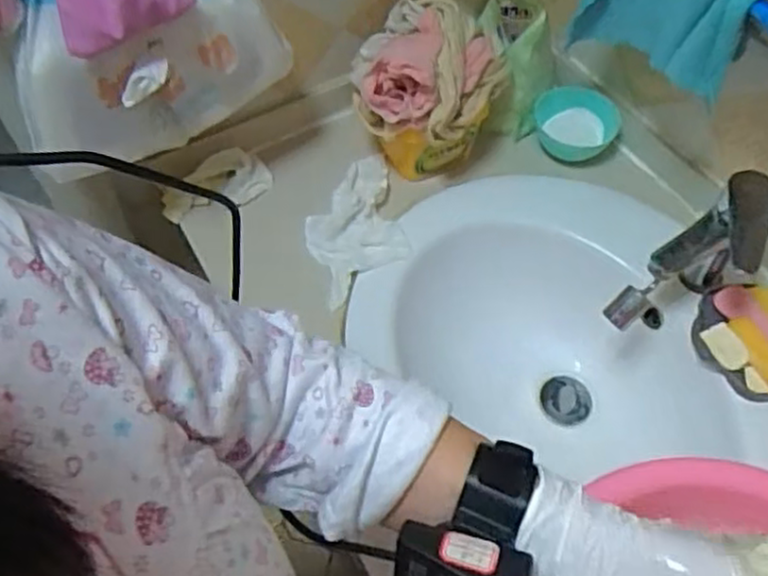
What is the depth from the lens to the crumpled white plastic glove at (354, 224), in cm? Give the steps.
Opposite edges: (379, 155), (331, 311)
True size across the line of sight ≈ 19.2 cm
Size in the image = sqrt((379 - 331)^2 + (311 - 155)^2) = 163 px
Focal length ≈ 700 px
Distance = focal length * true size / size in the image = 700 * 19.2 / 163 = 82.5 cm
